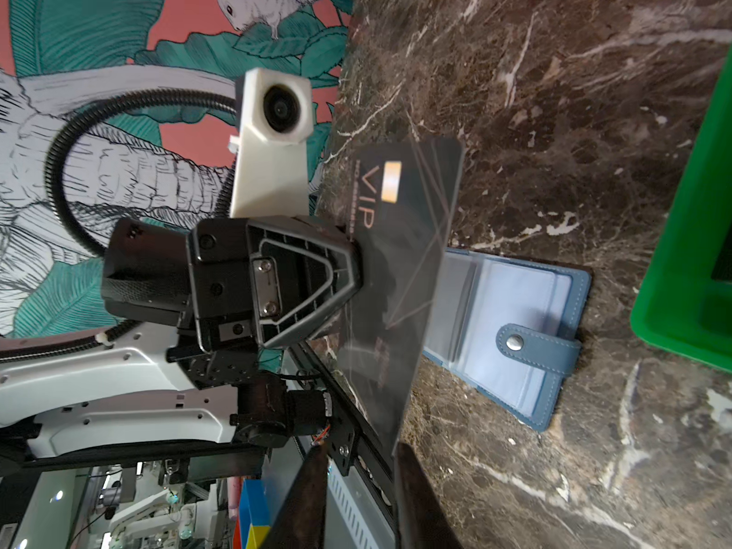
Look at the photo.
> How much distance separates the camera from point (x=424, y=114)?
Maybe 385 mm.
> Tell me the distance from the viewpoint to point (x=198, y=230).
Its depth is about 152 mm.
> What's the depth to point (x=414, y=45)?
I'd estimate 427 mm.
